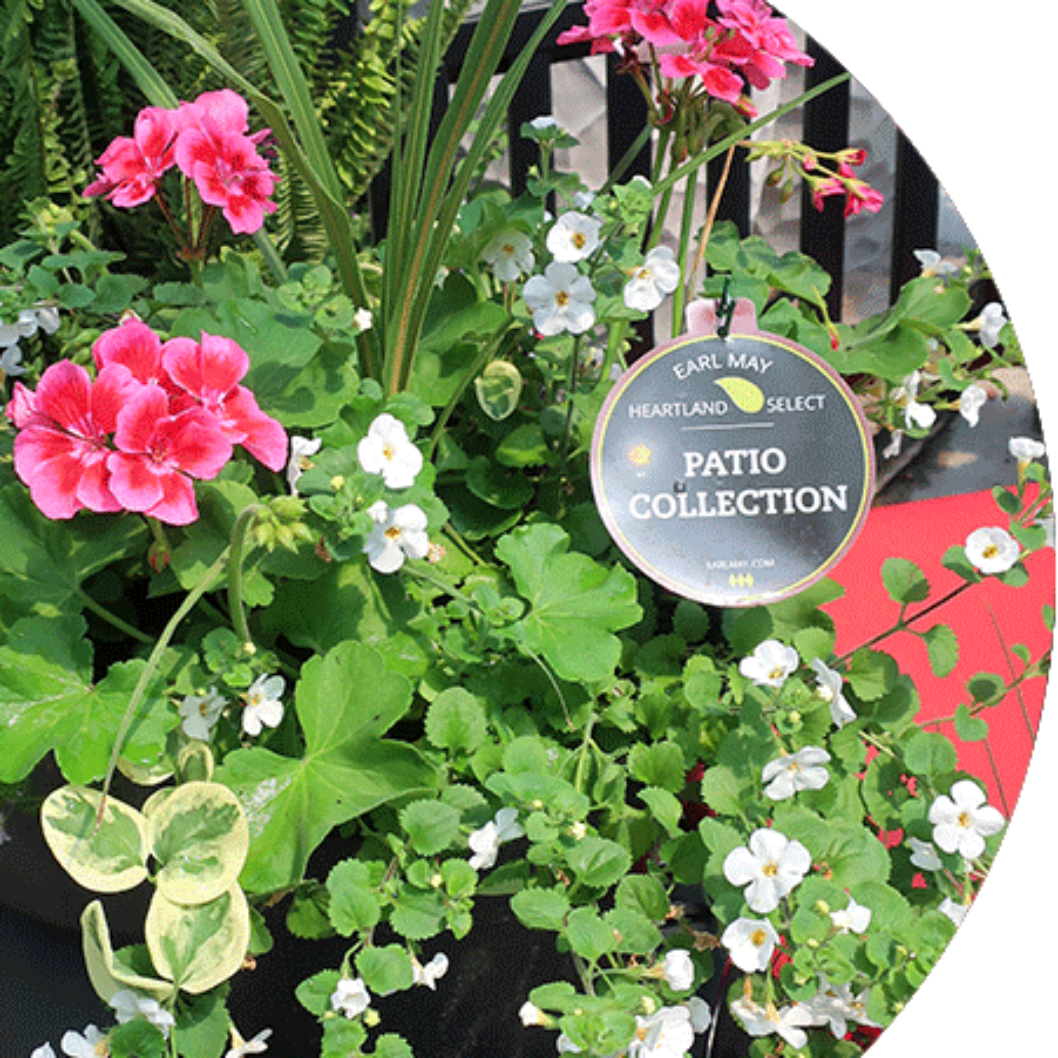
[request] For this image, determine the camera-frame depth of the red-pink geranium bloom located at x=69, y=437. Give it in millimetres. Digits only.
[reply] 577
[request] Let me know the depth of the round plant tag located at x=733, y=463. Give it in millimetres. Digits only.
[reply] 619
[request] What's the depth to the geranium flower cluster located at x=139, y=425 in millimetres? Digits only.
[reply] 569
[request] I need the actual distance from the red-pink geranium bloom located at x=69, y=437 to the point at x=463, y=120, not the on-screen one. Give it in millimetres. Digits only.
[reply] 167
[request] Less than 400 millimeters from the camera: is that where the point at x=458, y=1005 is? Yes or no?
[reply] no
